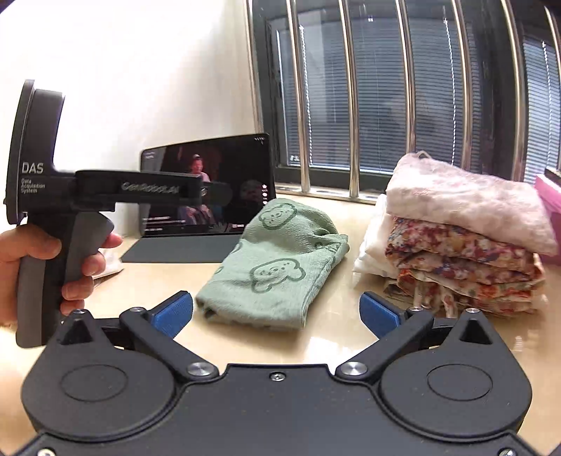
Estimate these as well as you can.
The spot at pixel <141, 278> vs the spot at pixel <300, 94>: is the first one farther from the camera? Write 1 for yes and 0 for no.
0

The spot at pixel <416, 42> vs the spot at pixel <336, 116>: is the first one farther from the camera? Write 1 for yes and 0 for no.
0

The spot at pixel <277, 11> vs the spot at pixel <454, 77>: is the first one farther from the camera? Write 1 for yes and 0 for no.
1

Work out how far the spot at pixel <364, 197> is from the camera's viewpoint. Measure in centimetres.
I'd estimate 59.2 cm.

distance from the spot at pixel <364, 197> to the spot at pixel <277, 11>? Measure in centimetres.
~59.2 cm

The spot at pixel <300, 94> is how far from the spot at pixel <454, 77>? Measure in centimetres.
Roughly 37.5 cm in a straight line.

